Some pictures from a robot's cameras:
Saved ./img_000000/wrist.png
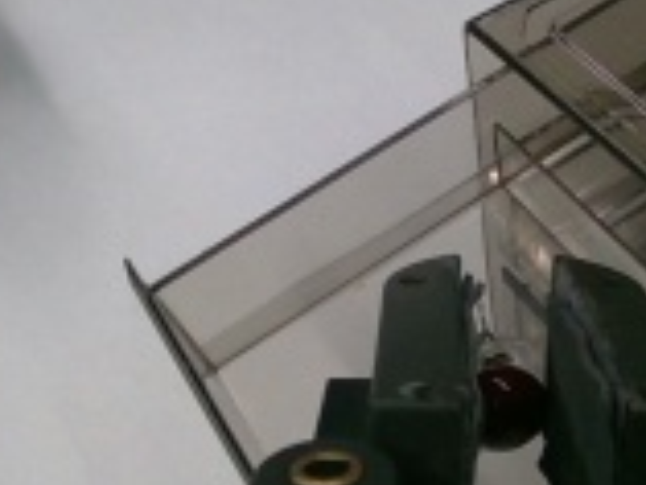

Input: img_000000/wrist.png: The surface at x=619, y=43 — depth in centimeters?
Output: Roughly 15.4 centimetres from the viewpoint.
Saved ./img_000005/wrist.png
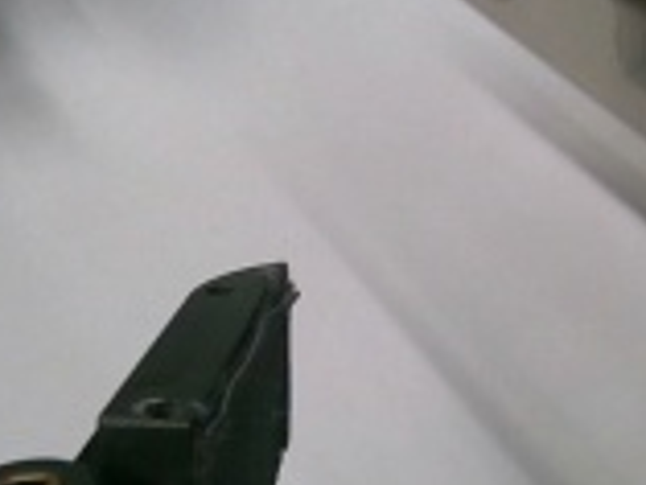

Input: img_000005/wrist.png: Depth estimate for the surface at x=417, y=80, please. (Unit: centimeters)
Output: That's 28.7 centimetres.
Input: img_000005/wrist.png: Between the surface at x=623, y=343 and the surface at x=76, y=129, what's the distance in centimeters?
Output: roughly 19.4 centimetres
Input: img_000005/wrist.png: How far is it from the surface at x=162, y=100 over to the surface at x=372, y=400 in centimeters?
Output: Around 14.2 centimetres, point to point.
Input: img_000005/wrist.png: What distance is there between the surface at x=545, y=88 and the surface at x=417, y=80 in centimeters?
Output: My estimate is 4.1 centimetres.
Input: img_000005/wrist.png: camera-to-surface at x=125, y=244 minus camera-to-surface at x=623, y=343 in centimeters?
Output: by 6.0 centimetres
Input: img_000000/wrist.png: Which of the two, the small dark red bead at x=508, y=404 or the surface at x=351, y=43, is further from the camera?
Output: The surface at x=351, y=43, it's more distant.
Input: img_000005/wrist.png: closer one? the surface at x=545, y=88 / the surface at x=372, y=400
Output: Should be the surface at x=372, y=400.
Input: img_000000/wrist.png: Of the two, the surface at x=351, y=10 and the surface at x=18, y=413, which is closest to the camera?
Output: Closer: the surface at x=18, y=413
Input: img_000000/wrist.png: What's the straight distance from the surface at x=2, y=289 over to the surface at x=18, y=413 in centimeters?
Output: 4.4 centimetres or so.
